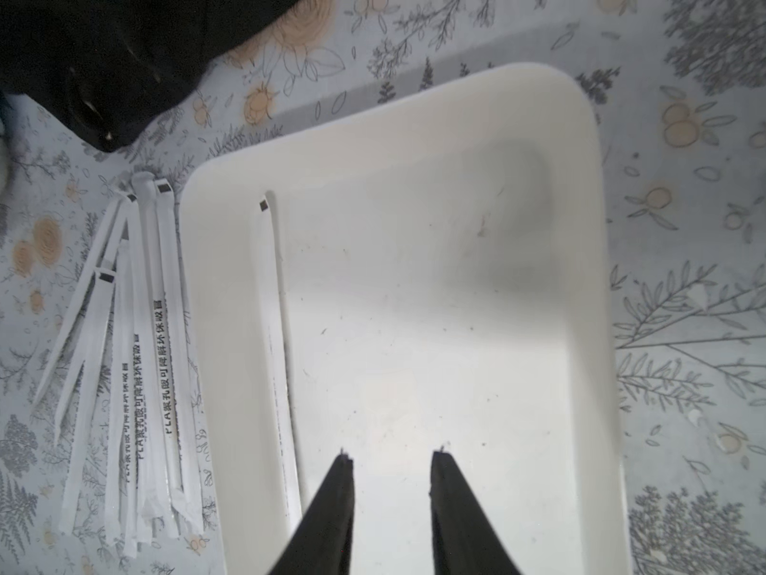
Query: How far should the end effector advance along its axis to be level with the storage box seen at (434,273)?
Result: Approximately 8.4 cm.
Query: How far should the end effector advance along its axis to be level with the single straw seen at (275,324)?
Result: Approximately 9.8 cm.
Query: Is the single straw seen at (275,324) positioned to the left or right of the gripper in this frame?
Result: Left.
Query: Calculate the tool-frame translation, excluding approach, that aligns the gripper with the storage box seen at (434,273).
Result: 2.0 cm right, 2.2 cm up.
